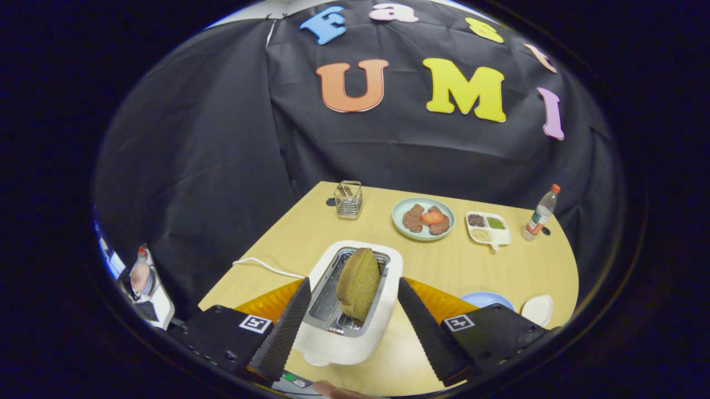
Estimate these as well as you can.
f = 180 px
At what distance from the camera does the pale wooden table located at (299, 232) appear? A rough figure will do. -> approximately 54 cm
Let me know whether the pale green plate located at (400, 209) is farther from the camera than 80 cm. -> no
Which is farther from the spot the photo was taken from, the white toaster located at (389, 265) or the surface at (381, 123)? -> the surface at (381, 123)
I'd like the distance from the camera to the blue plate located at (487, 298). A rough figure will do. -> approximately 26 cm
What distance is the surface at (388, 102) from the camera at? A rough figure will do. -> approximately 63 cm
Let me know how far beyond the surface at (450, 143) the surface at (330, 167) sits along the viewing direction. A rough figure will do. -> approximately 23 cm
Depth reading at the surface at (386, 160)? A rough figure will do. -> approximately 78 cm
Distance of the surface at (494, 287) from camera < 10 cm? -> no
